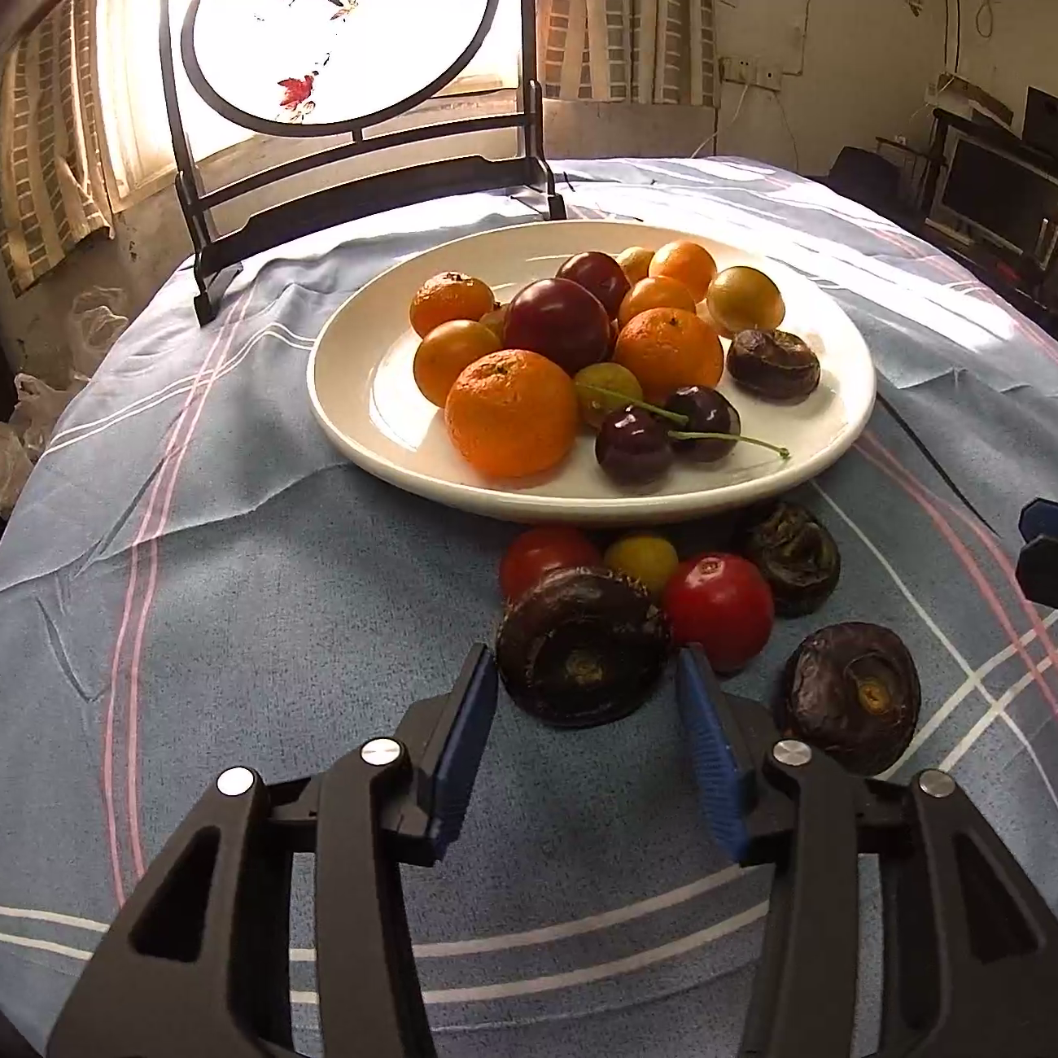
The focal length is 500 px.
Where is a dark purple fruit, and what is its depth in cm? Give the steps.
Location: (633, 446)
Endpoints: (616, 412), (650, 482)
Size in the image = sqrt((650 - 616)^2 + (482 - 412)^2) = 78 px
True size: about 2.6 cm
Distance from the camera = focal length * true size / size in the image = 500 * 2.6 / 78 = 16.7 cm
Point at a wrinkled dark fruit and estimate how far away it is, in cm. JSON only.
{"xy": [850, 688], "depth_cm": 10.7}
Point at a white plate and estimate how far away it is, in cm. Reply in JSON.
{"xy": [367, 402], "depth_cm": 19.5}
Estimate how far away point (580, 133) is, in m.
0.90
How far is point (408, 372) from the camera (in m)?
0.21
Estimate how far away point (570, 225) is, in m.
0.28
